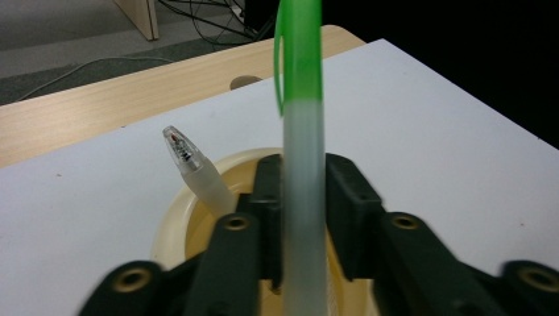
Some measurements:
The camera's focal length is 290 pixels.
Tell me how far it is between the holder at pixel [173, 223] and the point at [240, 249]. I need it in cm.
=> 3.5cm
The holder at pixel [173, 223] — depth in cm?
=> 8.7cm
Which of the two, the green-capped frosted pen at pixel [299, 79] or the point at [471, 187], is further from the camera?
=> The point at [471, 187]
